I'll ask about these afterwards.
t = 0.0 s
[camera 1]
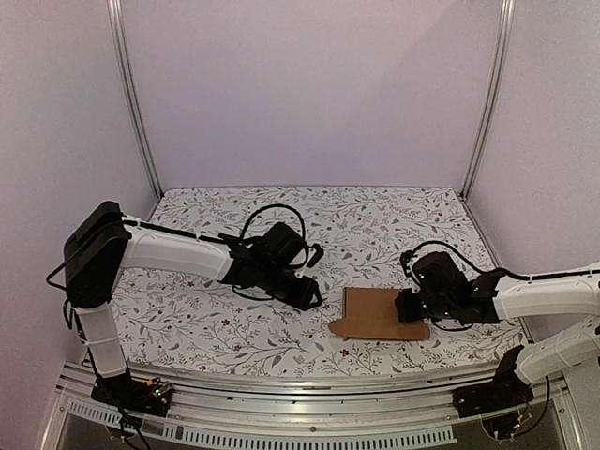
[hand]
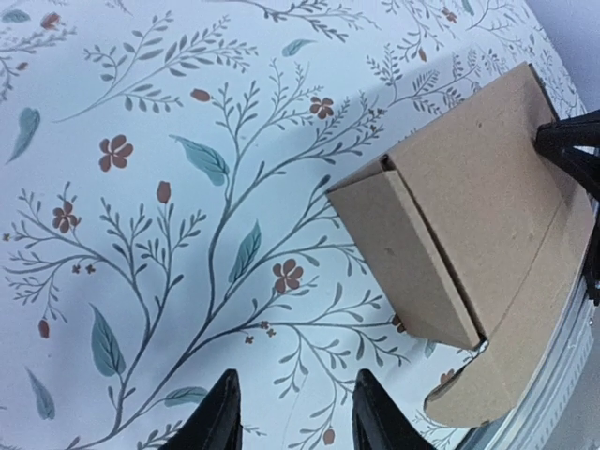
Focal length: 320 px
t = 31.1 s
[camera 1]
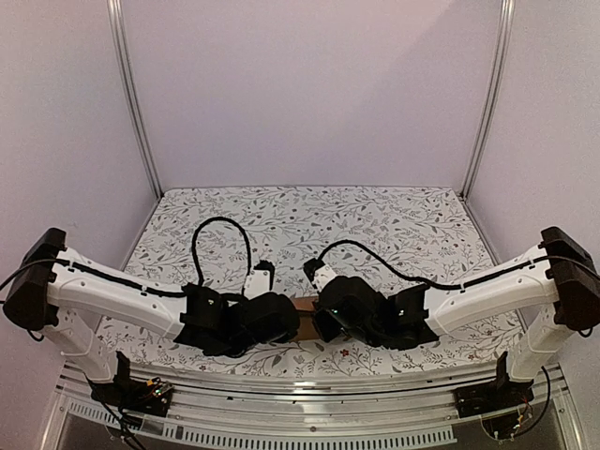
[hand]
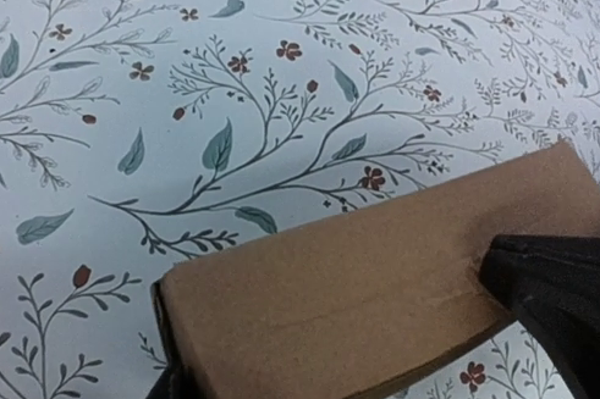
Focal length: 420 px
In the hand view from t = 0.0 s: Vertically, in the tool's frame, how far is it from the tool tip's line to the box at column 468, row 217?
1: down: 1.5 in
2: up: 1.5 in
2
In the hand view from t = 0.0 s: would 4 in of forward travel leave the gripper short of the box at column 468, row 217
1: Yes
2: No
2
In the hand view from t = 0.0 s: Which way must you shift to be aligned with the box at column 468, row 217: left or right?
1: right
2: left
1
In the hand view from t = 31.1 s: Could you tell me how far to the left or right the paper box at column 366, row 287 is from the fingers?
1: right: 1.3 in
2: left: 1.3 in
1
